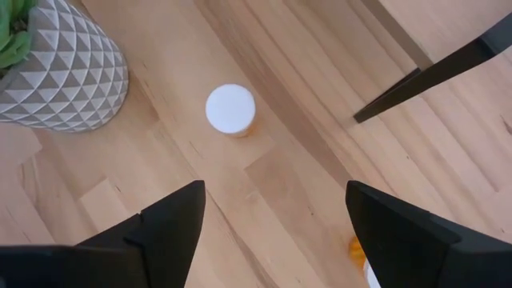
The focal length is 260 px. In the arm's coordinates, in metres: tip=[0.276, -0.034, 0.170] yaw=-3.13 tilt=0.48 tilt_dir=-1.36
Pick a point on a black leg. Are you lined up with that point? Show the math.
Black leg: at (493, 42)
Spot straight below the gripper: (280, 181)
Error right in the picture ≈ 0.093 m
Error up in the picture ≈ 0.063 m
Picture right, in the arm's axes = (cos(yaw), sin(yaw)) = (cos(-3.13), sin(-3.13)) = (-1.000, -0.012)
Picture up, in the arm's axes = (-sin(yaw), cos(yaw)) = (0.012, -1.000)
Move = error right · picture right + error up · picture up = 0.093 · (-1.000, -0.012) + 0.063 · (0.012, -1.000) = (-0.092, -0.064) m
New position = tip + move = (0.276, -0.034) + (-0.092, -0.064) = (0.184, -0.098) m
Length of the move = √((-0.092)² + (-0.064)²) = 0.112 m
Lined up (within 0.02 m)? 0.112 ≥ 0.02, so no
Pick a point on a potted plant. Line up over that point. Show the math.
Potted plant: at (65, 71)
Spot straight below the gripper: (280, 181)
Error right in the picture ≈ -0.179 m
Error up in the picture ≈ 0.093 m
Picture right, in the arm's axes = (cos(yaw), sin(yaw)) = (cos(-3.13), sin(-3.13)) = (-1.000, -0.012)
Picture up, in the arm's axes = (-sin(yaw), cos(yaw)) = (0.012, -1.000)
Move = error right · picture right + error up · picture up = -0.179 · (-1.000, -0.012) + 0.093 · (0.012, -1.000) = (0.180, -0.091) m
New position = tip + move = (0.276, -0.034) + (0.180, -0.091) = (0.456, -0.125) m
Length of the move = √(0.180² + (-0.091)²) = 0.202 m
Already lined up (within 0.02 m)? 0.202 ≥ 0.02, so no
